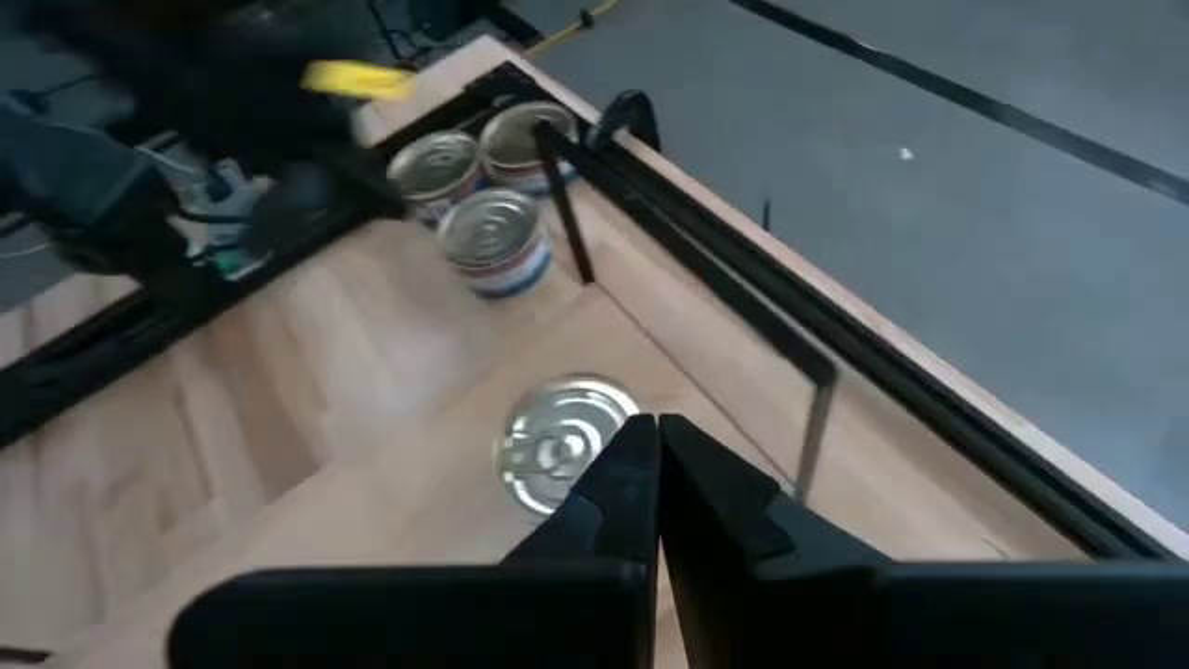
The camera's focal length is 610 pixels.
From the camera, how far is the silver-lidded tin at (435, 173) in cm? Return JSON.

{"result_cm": 53}

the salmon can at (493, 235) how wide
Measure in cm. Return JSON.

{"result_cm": 8}

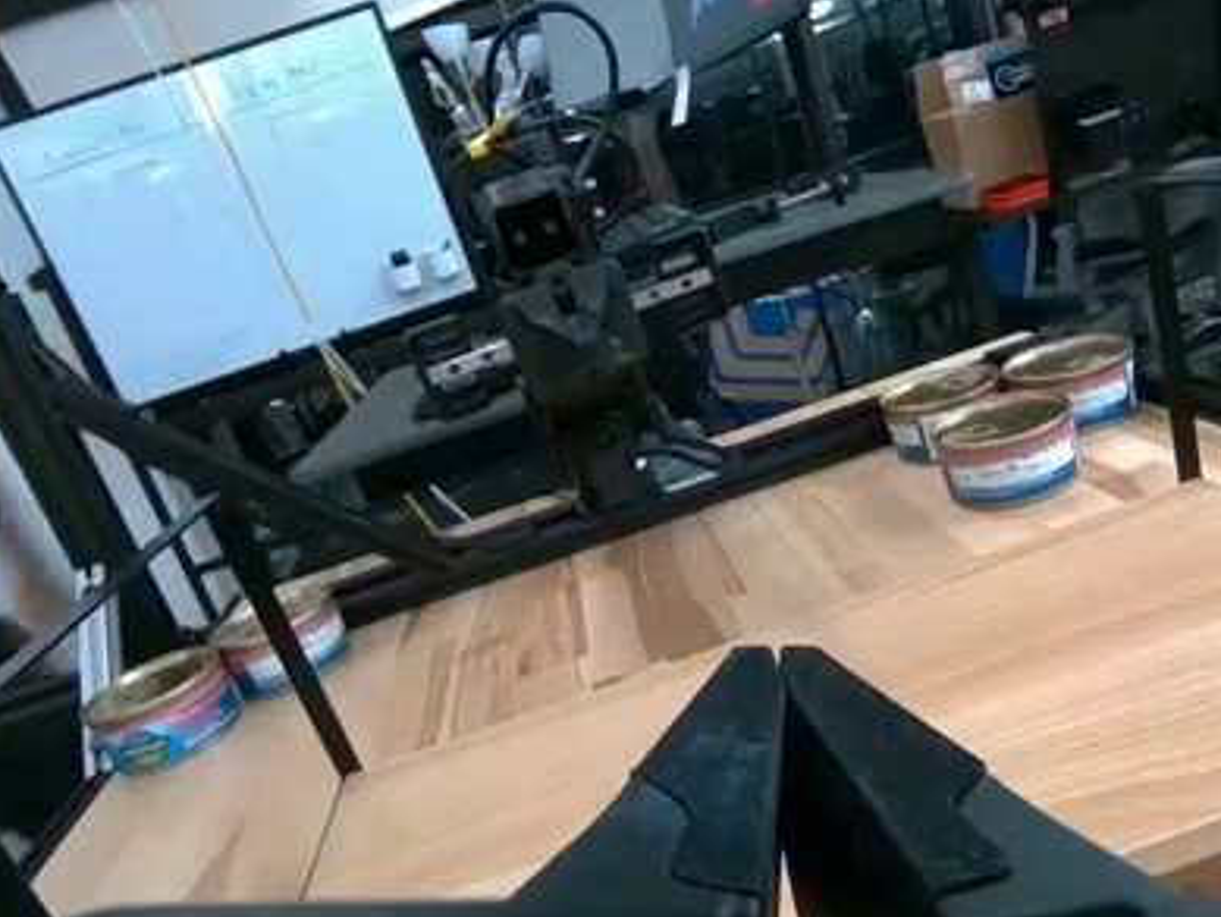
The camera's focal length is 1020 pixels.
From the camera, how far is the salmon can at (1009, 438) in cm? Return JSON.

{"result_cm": 63}

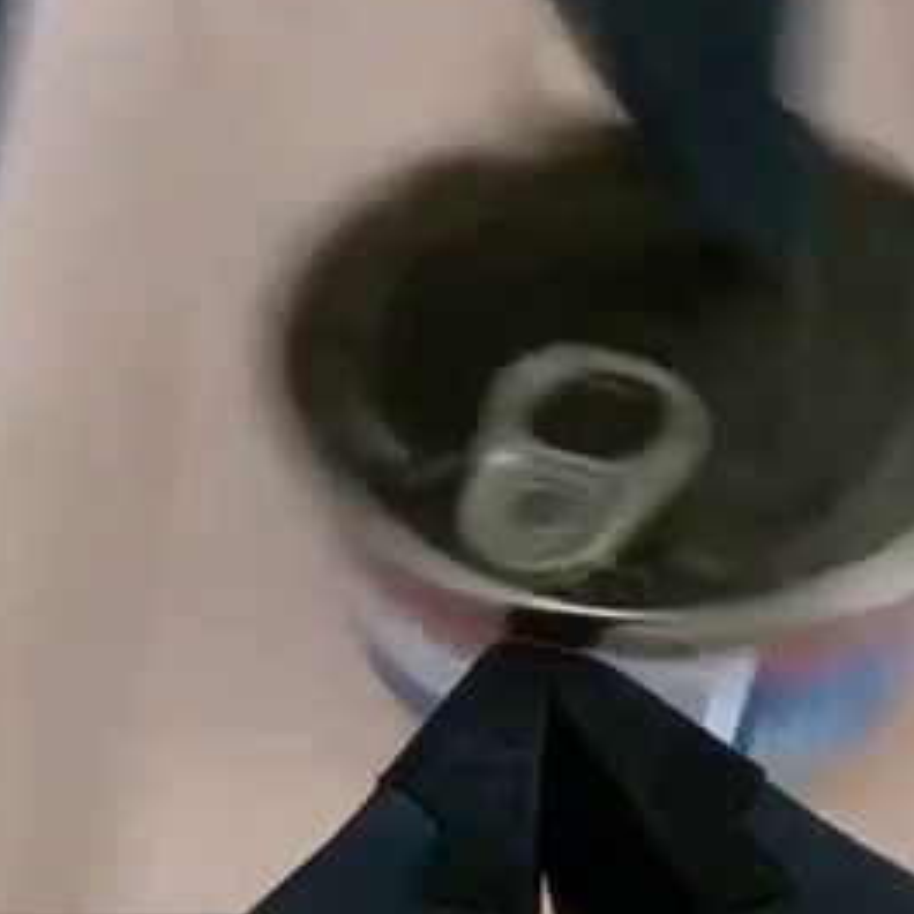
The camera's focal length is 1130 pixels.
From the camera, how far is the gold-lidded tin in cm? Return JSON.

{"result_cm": 12}

